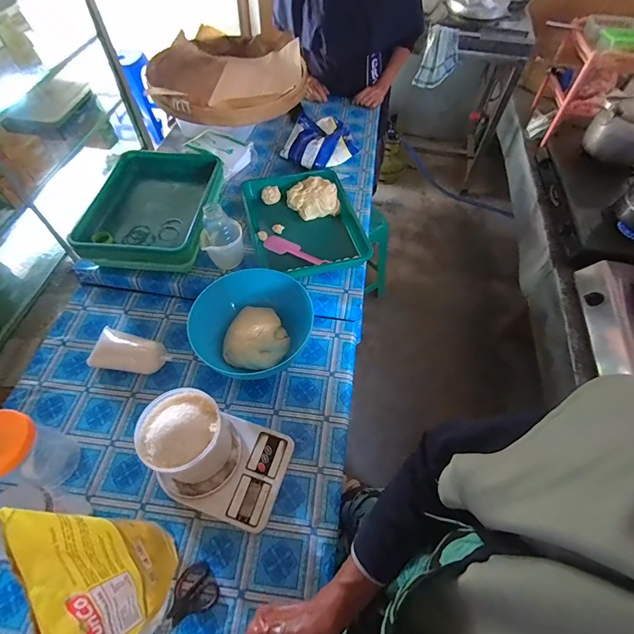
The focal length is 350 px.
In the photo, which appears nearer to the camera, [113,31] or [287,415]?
[287,415]

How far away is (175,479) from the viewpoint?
57.4 cm

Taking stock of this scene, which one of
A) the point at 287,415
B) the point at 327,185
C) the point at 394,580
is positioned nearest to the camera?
the point at 394,580

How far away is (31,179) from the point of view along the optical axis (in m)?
1.113

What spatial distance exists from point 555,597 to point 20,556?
0.446m

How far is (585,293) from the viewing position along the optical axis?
1085mm

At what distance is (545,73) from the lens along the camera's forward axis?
1.703 meters

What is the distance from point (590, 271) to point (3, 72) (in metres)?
2.123

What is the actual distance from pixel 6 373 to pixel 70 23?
1.364 m

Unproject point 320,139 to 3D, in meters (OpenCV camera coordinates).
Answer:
(0.009, -0.508, 0.994)

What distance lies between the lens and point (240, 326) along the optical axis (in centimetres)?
71.5

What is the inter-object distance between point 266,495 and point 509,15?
1.998 meters

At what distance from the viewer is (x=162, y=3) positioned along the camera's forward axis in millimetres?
1983

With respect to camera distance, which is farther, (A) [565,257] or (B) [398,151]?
(B) [398,151]

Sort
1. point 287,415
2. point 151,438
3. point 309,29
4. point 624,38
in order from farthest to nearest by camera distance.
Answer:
point 624,38, point 309,29, point 287,415, point 151,438

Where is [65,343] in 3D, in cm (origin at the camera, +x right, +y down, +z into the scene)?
(-53.8, 5.6, 74.3)

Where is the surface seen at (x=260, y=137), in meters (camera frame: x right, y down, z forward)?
(-0.184, -0.587, 1.135)

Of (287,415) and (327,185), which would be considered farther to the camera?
(327,185)

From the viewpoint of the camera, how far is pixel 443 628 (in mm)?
225

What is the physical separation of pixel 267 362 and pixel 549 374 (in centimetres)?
94.2

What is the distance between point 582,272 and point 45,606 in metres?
1.421

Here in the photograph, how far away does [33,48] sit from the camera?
1330 mm

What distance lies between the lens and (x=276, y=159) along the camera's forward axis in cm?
106.8
